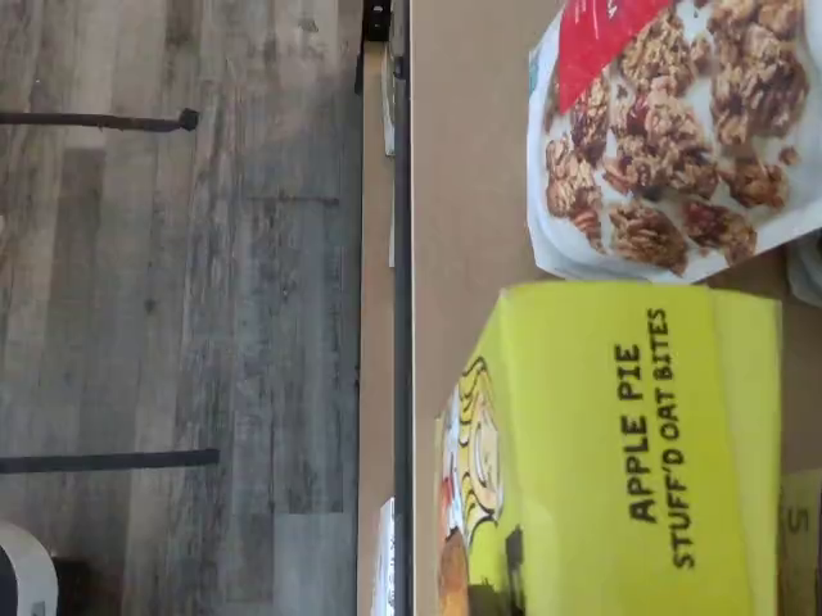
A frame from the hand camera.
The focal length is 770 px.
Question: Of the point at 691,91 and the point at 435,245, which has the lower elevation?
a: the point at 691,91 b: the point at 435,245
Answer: b

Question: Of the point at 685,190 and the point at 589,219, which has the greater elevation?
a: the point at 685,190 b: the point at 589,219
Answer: a

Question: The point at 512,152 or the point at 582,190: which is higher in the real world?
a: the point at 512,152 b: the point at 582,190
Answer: b

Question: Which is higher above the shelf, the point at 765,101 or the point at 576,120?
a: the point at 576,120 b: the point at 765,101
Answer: b

